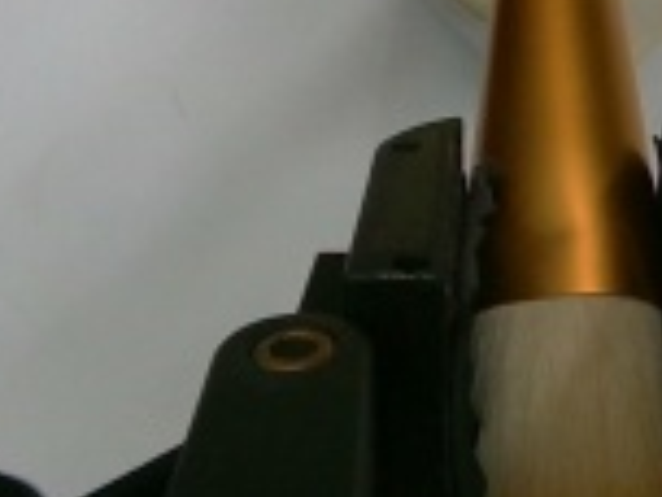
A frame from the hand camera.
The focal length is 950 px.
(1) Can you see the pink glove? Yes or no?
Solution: no
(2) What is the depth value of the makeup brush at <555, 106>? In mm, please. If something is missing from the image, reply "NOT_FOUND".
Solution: 97 millimeters
